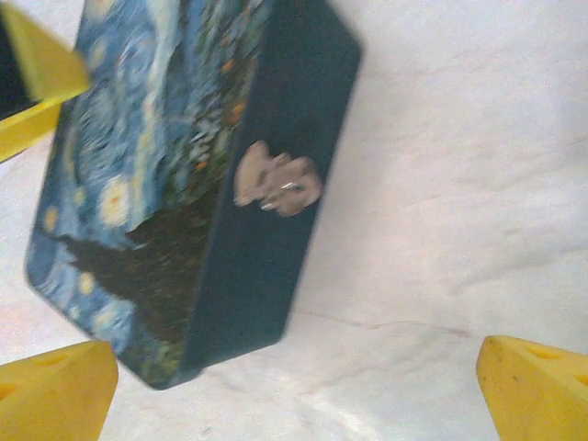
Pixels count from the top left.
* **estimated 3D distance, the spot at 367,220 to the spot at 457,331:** 6.1 cm
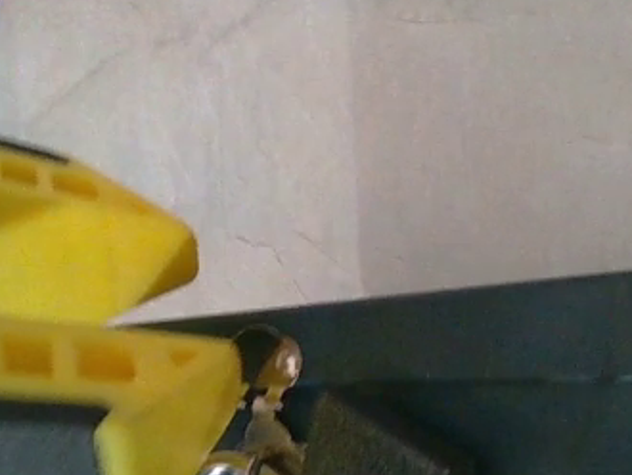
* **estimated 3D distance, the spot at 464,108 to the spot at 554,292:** 18.0 cm
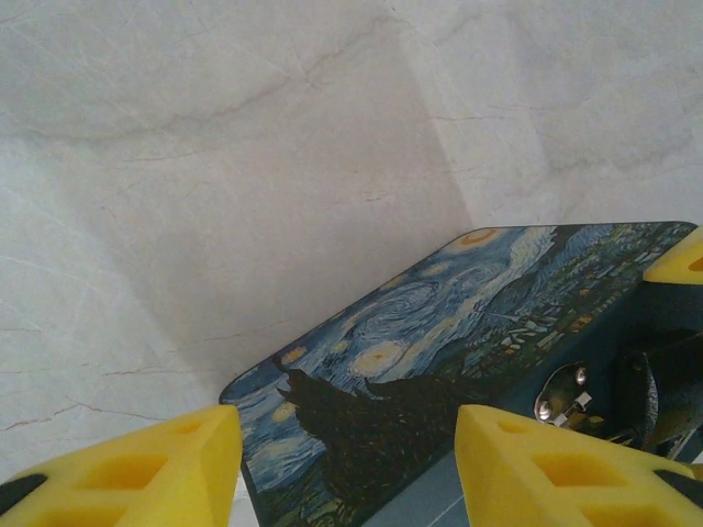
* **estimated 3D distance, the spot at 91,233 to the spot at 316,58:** 14.1 cm
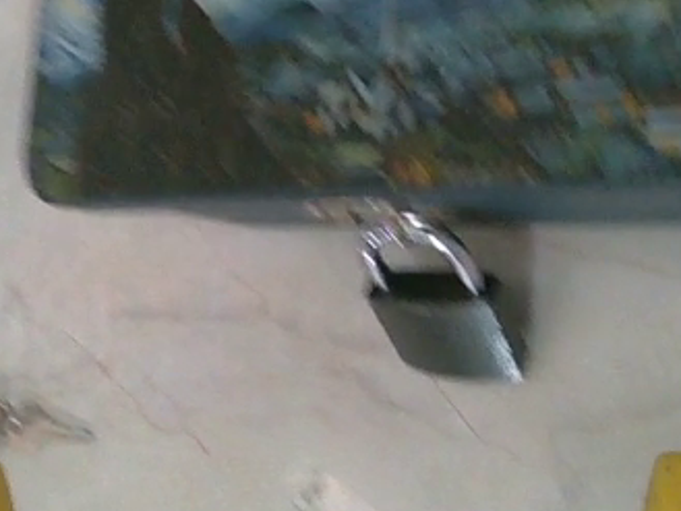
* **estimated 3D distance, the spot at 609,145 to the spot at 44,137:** 12.9 cm
